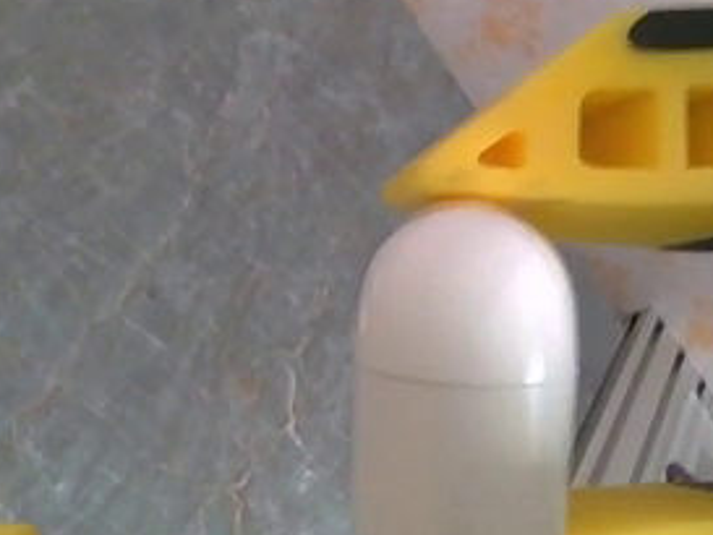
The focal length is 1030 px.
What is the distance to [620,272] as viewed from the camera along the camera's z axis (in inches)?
31.43

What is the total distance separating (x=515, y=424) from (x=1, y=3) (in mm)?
421

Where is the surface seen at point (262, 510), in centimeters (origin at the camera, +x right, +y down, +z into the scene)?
(-3.9, 10.2, 44.4)

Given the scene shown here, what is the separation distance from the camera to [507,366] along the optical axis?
0.092 m

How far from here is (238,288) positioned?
1.596ft

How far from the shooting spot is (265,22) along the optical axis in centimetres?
59.1

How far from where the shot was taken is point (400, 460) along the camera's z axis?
95mm

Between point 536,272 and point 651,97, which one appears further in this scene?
point 651,97

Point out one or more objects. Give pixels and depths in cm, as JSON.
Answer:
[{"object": "case", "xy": [463, 429], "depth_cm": 9.2}]

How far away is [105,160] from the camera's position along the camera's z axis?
0.459 metres

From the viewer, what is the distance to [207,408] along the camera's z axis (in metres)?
0.445

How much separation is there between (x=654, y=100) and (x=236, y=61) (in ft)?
1.476

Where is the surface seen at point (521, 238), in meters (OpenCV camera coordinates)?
(0.016, -0.003, 0.099)

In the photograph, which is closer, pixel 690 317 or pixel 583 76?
pixel 583 76

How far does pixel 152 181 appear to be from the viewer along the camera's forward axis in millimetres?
475

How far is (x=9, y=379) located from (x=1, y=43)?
0.505ft

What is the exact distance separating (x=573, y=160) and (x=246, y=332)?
0.363 metres

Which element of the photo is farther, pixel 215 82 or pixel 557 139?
pixel 215 82
